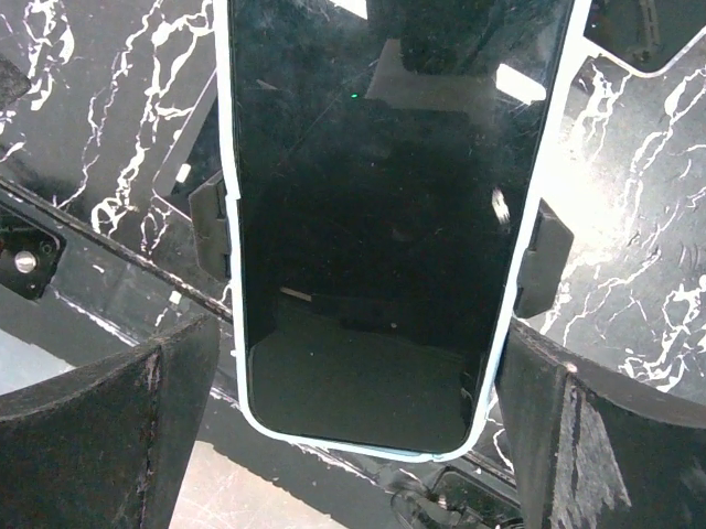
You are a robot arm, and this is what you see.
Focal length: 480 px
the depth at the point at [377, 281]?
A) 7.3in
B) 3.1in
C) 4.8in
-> C
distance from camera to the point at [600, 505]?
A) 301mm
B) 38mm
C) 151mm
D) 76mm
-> D
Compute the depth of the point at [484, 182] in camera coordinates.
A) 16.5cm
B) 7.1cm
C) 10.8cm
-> C
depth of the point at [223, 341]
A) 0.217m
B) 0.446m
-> B
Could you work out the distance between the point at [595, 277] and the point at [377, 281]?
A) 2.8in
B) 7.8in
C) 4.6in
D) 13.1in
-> D
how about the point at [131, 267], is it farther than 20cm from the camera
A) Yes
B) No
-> A
